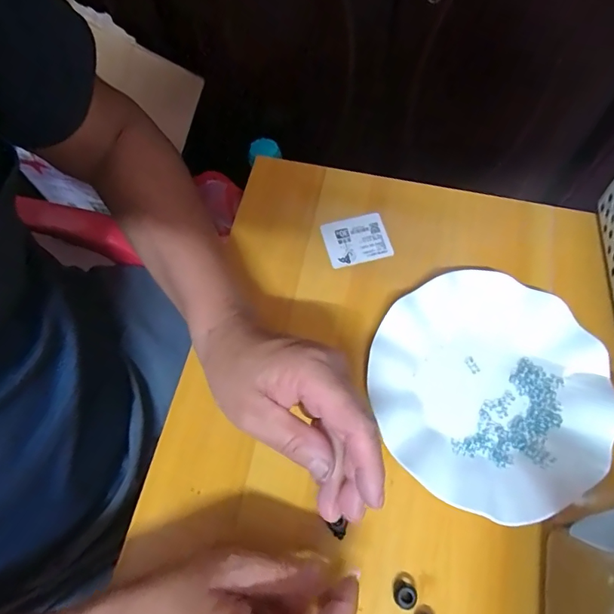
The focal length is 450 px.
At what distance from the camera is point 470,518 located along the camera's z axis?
32.2cm

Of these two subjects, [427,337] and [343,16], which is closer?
[427,337]

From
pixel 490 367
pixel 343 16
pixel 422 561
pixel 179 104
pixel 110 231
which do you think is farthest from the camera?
pixel 179 104

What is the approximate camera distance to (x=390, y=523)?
327 millimetres

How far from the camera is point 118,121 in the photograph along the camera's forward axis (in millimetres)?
361

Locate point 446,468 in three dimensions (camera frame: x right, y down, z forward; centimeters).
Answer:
(10.2, 11.9, 33.1)

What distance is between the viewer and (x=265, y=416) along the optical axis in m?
0.266

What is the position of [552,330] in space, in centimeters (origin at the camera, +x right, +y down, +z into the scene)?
(20.1, 1.9, 36.8)

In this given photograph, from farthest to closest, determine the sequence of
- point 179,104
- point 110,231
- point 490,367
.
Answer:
1. point 179,104
2. point 110,231
3. point 490,367

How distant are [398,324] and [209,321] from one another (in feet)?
0.517

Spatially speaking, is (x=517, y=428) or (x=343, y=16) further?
(x=343, y=16)

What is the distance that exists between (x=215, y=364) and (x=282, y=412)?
2.18 inches

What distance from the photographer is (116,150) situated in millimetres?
364

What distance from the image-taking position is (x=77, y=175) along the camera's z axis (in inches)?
15.36

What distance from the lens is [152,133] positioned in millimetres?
381

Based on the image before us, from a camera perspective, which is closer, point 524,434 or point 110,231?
point 524,434

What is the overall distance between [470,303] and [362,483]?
19.8 centimetres

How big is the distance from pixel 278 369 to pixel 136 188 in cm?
20.9

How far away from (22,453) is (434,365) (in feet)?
1.013

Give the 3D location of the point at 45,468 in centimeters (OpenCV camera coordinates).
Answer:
(-18.0, 11.1, 30.9)

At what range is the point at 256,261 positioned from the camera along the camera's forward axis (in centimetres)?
41.6

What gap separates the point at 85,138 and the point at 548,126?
2.101 ft

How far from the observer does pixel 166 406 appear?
429mm
